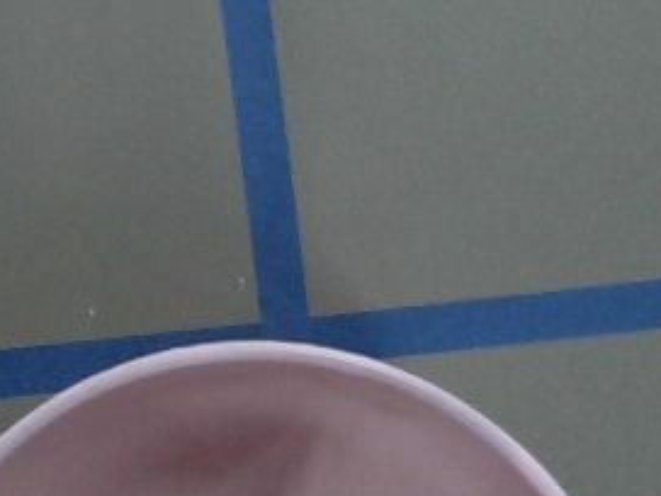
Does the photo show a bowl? Yes
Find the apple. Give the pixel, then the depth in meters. I can't answer that: there isn't an apple in the photo.
